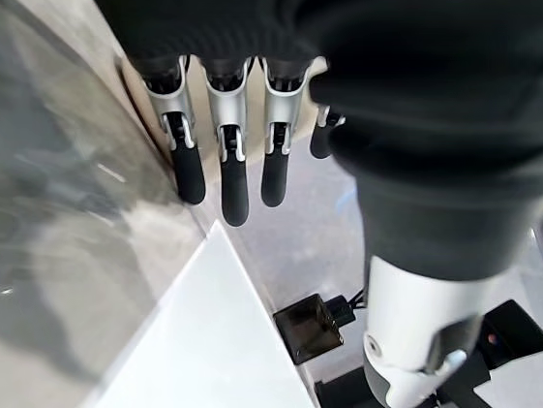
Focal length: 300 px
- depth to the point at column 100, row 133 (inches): 4.4
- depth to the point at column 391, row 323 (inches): 3.1
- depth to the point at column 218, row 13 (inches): 2.3
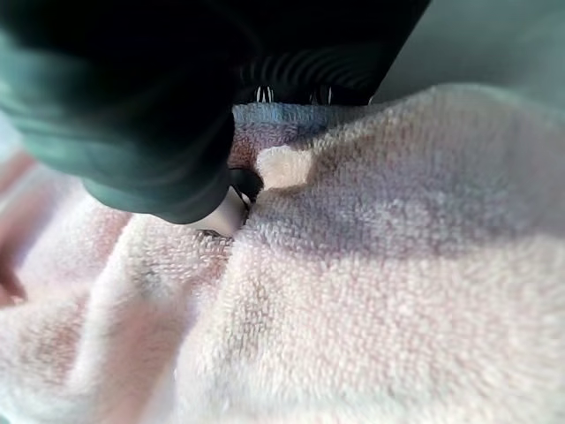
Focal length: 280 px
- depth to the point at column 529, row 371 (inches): 2.9
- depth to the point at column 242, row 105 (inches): 3.6
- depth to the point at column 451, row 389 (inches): 3.1
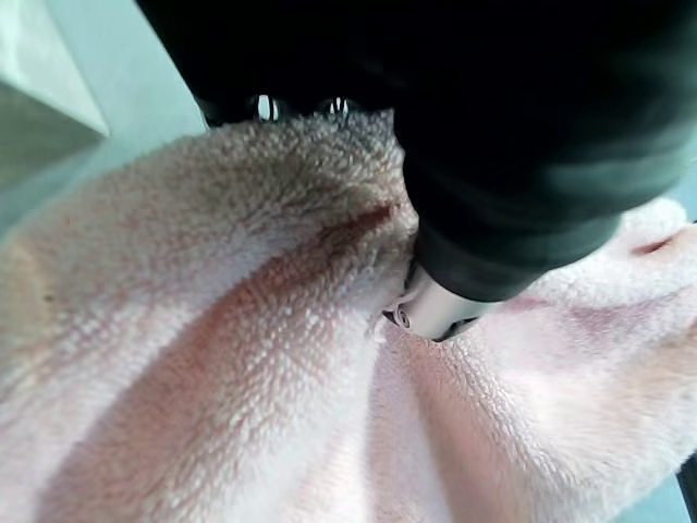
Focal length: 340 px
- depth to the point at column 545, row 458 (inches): 4.0
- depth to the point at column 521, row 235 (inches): 2.5
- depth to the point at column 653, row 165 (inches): 2.0
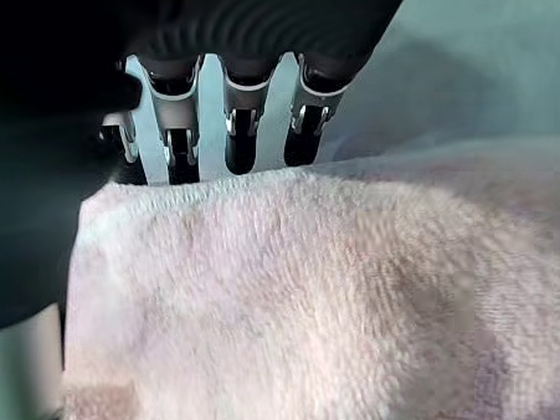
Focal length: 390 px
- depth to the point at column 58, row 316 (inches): 2.8
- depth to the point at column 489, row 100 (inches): 7.8
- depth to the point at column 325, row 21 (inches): 3.4
